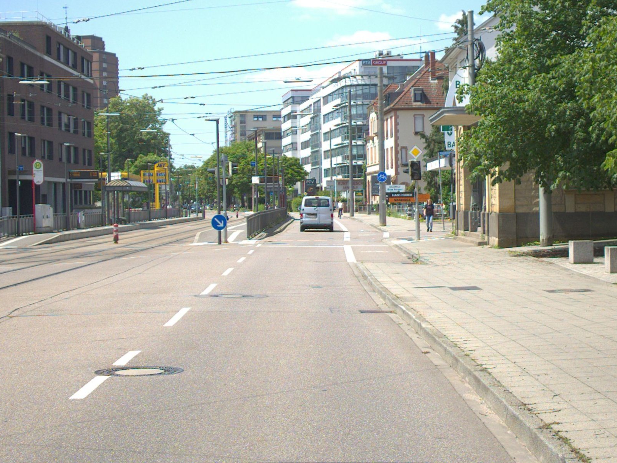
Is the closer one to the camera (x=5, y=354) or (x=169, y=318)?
(x=5, y=354)

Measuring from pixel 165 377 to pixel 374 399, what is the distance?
7.18ft

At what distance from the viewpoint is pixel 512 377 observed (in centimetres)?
1098

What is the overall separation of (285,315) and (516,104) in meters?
15.0

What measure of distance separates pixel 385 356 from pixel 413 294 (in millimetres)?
8069

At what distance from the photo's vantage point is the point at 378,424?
30.5ft

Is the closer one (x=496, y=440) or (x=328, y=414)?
(x=496, y=440)

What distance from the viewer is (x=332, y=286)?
25523 mm

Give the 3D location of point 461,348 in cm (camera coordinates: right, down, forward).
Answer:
(156, 118, 1340)

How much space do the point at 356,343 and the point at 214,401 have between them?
470cm

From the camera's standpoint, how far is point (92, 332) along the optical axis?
53.3 feet

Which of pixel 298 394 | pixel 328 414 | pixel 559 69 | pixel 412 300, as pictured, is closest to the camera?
pixel 328 414

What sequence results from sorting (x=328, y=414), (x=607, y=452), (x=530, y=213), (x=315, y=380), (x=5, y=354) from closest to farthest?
(x=607, y=452), (x=328, y=414), (x=315, y=380), (x=5, y=354), (x=530, y=213)

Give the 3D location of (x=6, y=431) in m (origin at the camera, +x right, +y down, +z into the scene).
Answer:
(-2.02, 1.33, 8.88)

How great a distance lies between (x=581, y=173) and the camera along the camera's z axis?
109ft

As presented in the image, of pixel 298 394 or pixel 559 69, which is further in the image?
pixel 559 69

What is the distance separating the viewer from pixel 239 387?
36.6ft

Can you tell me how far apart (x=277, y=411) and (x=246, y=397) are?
3.01ft

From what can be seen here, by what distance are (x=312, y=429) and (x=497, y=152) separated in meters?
24.9

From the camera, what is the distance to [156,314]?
61.3 feet

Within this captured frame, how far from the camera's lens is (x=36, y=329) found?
55.9ft

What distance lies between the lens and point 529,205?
39.2 meters

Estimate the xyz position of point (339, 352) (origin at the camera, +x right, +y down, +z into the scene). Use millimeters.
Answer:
(330, 1263, 13849)
